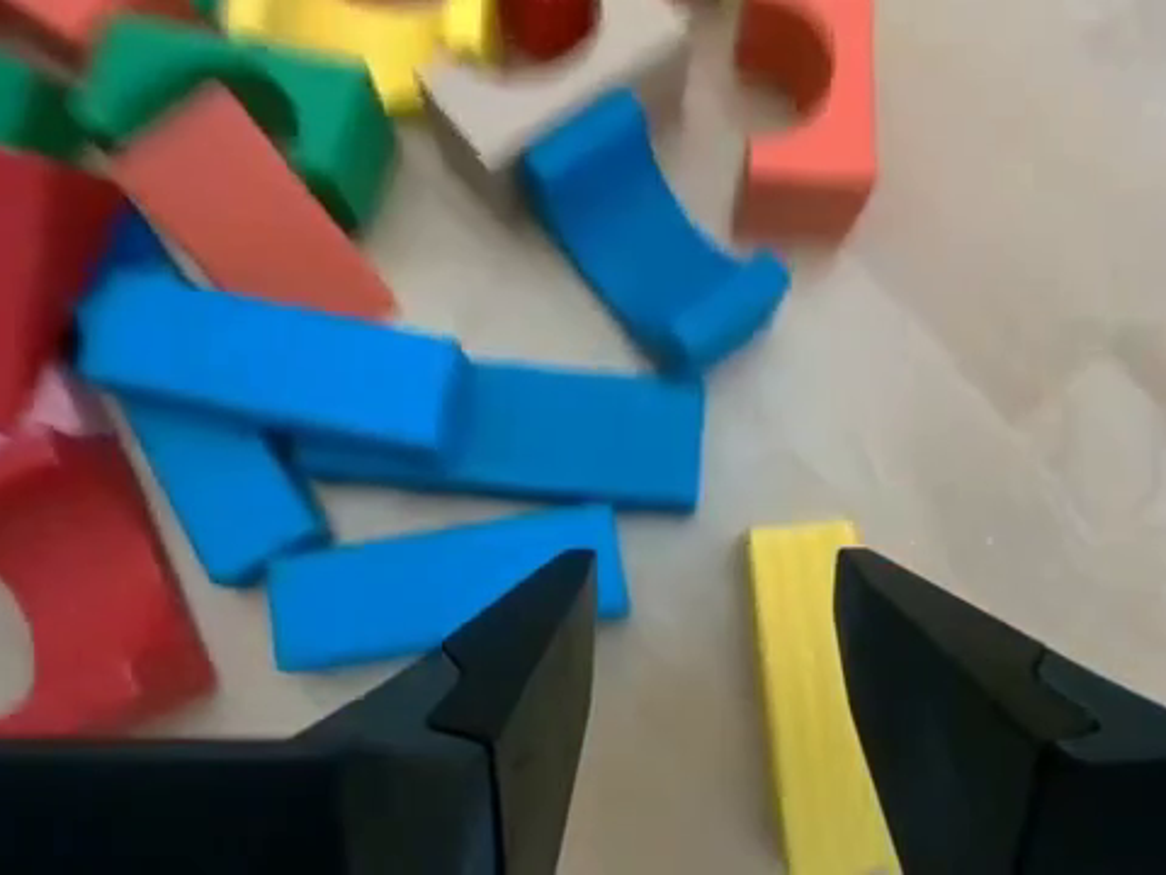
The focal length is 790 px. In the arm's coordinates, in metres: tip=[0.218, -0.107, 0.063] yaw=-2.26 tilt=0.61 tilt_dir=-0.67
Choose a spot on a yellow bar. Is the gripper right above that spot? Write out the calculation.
Yellow bar: at (814, 706)
Where the gripper would land: (691, 602)
Offset right in the image ≈ 0.025 m
Offset up in the image ≈ -0.022 m
Image right, in the arm's axes = (cos(yaw), sin(yaw)) = (cos(-2.26), sin(-2.26)) = (-0.636, -0.772)
Image up, in the arm's axes = (-sin(yaw), cos(yaw)) = (0.772, -0.636)
Move = offset right * image right + offset up * image up = 0.025 * (-0.636, -0.772) + (-0.022) * (0.772, -0.636) = (-0.033, -0.005) m
Target = tip + move = (0.218, -0.107) + (-0.033, -0.005) = (0.185, -0.112) m
Length of the move = sqrt((-0.033)^2 + (-0.005)^2) = 0.033 m
Lined up (within 0.02 m)? 0.033 >= 0.02, so no
